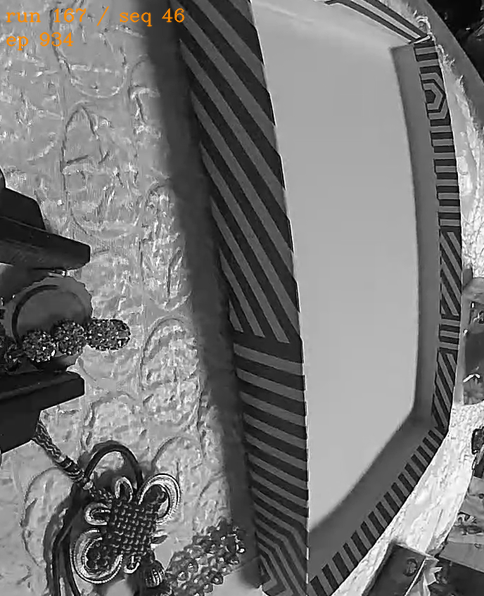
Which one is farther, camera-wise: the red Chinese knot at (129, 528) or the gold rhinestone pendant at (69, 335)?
The red Chinese knot

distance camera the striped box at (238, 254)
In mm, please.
157 mm

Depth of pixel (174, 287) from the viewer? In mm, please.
153 mm

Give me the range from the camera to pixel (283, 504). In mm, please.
181 mm

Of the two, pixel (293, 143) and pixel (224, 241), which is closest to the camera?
Pixel (224, 241)

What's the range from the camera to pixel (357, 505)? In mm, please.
285 mm

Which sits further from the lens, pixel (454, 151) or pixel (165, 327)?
Pixel (454, 151)

